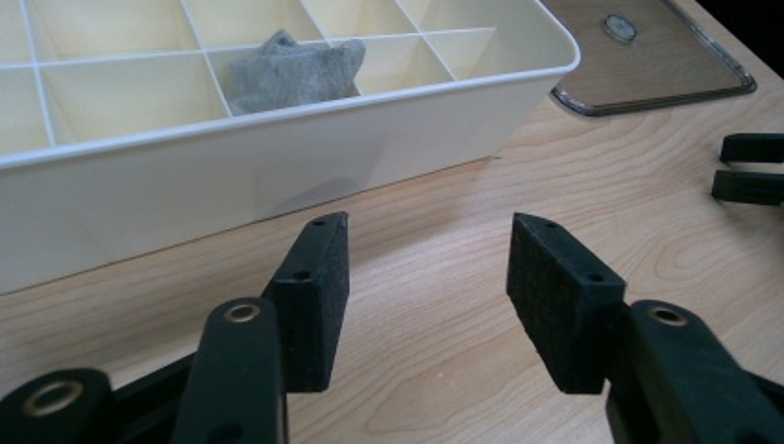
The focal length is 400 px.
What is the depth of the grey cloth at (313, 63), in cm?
17.4
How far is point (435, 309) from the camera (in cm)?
19.5
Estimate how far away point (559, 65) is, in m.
0.211
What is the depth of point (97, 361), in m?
0.145
